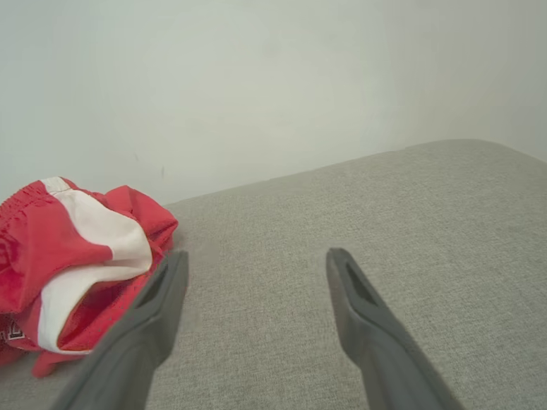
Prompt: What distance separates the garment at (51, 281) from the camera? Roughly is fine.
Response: Around 197 mm.

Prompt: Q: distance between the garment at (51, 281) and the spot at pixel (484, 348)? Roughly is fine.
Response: I'd say 251 mm.

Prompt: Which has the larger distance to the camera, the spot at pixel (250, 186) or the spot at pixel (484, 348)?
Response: The more distant is the spot at pixel (250, 186).

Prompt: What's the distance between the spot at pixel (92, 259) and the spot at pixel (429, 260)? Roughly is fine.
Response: That's roughly 232 mm.

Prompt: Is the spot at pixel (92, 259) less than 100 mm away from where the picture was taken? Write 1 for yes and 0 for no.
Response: 0

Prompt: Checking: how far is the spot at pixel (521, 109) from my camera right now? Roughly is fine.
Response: 643 mm, roughly.

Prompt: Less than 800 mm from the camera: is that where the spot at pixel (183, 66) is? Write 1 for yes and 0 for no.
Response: 1

